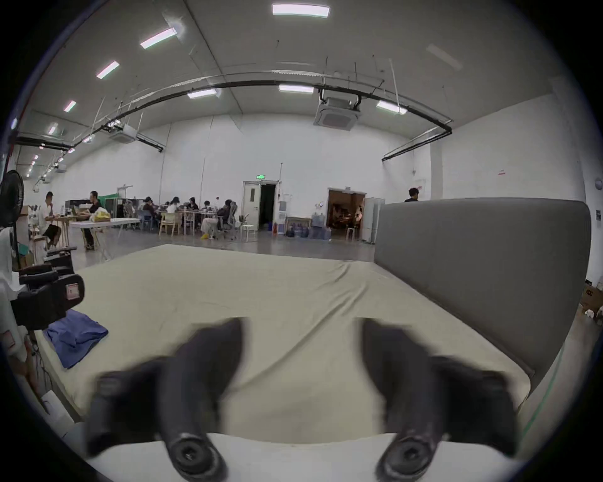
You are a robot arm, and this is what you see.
Note to self: check how much farther the surface at (298, 183) is from the camera than the surface at (306, 244). Answer in m. Answer in JSON.
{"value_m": 1.57}
Note to self: check how much farther the surface at (196, 127) is from the camera than the surface at (168, 291). Answer in m. Answer in JSON.
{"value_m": 5.70}
Calculate the distance from the surface at (306, 244) to the surface at (168, 291). Answer in m. Answer in JSON.
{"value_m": 4.89}
I'd like the distance from the camera to the surface at (383, 138). Answer in m. Answer in JSON.
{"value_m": 6.80}
How far are the surface at (196, 127) and the surface at (170, 151) from each other? Answer in m. Answer in JSON.
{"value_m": 1.68}
Estimate the distance that separates the surface at (383, 138) and the surface at (219, 153). Answer in m. Answer in JSON.
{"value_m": 7.40}
Is the surface at (170, 151) less than 2.7 m out from the lens? Answer in JSON.
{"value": false}
what depth is the surface at (219, 153) at
Answer in m. Answer in JSON.
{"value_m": 6.61}
